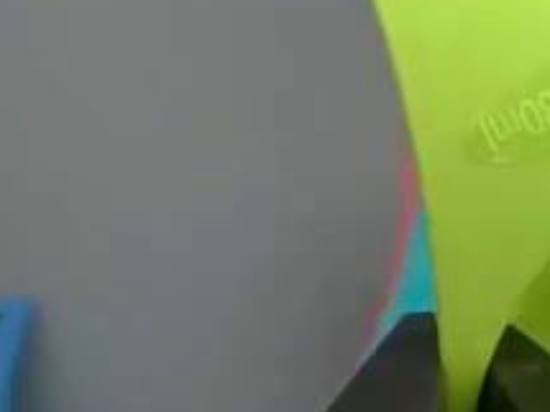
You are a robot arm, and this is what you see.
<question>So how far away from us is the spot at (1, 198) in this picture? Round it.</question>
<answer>11 inches</answer>
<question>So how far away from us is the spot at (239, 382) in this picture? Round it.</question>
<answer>10 inches</answer>
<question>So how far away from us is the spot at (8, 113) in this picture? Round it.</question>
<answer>12 inches</answer>
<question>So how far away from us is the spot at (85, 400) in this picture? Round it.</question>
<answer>10 inches</answer>
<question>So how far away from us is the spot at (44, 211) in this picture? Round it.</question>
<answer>11 inches</answer>
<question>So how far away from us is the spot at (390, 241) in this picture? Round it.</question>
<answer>10 inches</answer>
